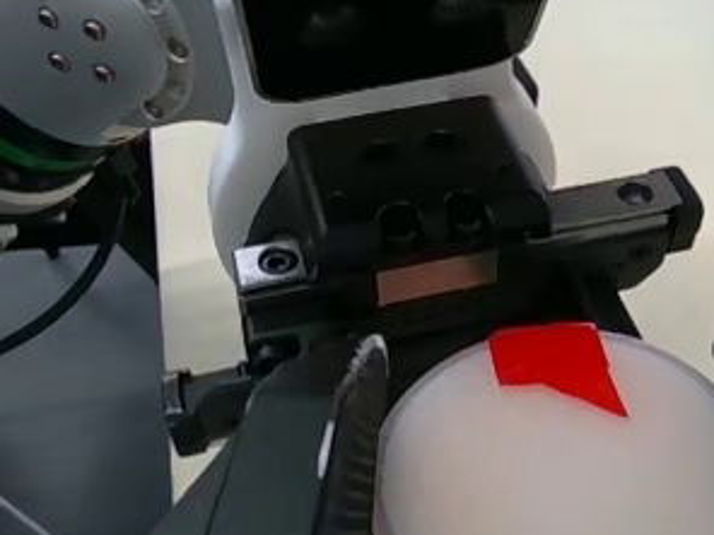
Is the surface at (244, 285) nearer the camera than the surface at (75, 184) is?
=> Yes
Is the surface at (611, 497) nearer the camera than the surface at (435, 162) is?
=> Yes
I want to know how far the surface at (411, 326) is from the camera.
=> 14.3 cm
